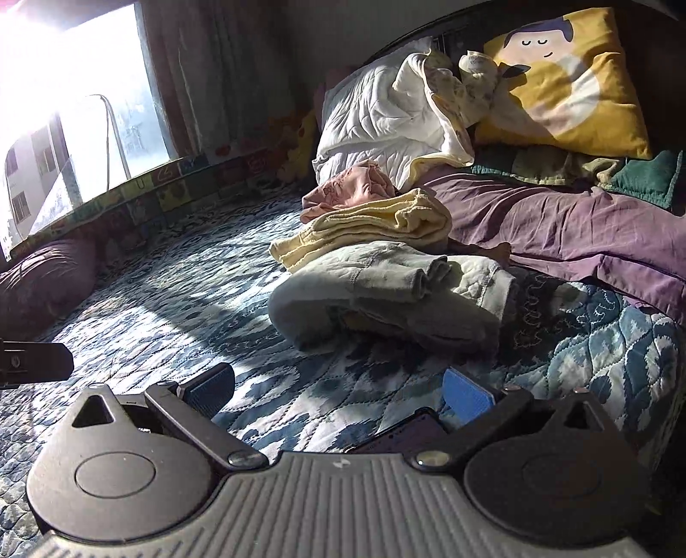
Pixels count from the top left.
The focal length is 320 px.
camera distance the spot at 459,125 minus the spot at 230,418 - 8.1 inches.
measured depth of the spot at 156,138 - 56.6 inches.
depth to the spot at 282,421 - 10.3 inches.
range to the spot at 505,180 - 19.2 inches.
the spot at 598,304 z-depth - 10.4 inches.
